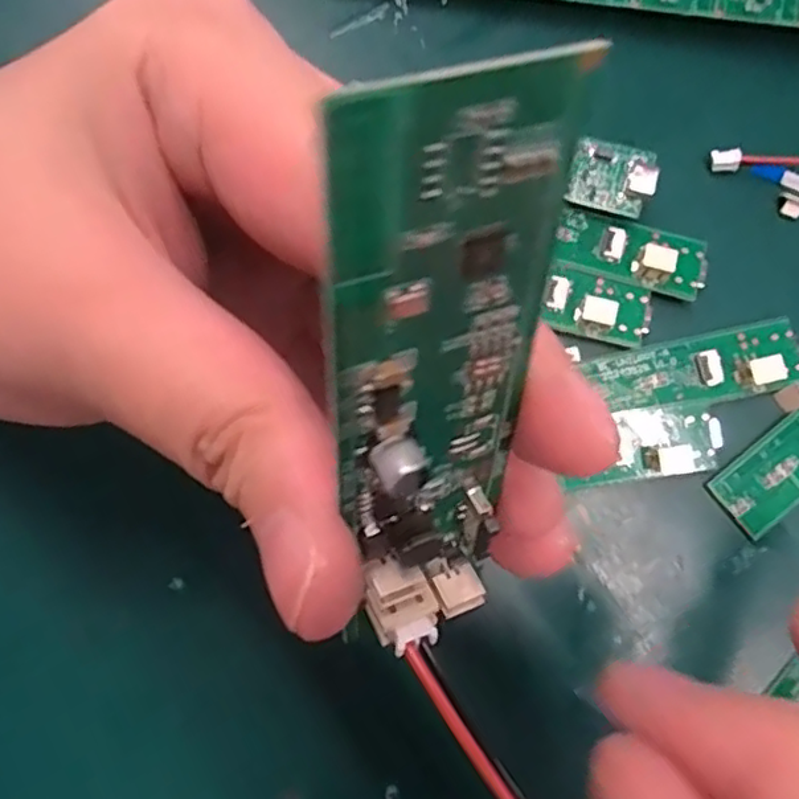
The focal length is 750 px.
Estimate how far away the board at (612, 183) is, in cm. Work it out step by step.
Edges: (571, 168), (656, 189)
Actual span ≈ 2.3 cm
Span in pixels = sqrt((656 - 571)^2 + (189 - 168)^2) = 88 px
Depth = focal length * actual span / span in pixels = 750 * 2.3 / 88 = 19.6 cm
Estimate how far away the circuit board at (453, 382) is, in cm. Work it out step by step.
Edges: (534, 50), (399, 653)
Actual span ≈ 6.8 cm
Span in pixels = sqrt((534 - 399)^2 + (653 - 50)^2) = 618 px
Depth = focal length * actual span / span in pixels = 750 * 6.8 / 618 = 8.3 cm
